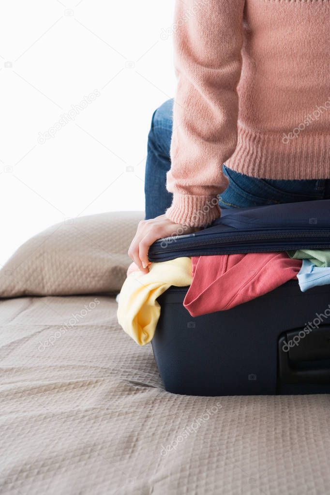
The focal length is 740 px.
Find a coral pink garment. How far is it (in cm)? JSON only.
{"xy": [236, 279], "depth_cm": 117.4}
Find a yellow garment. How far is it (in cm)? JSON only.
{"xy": [146, 296], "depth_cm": 120.1}
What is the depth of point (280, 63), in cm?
131.1
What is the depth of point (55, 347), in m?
1.500
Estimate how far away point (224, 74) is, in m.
1.261
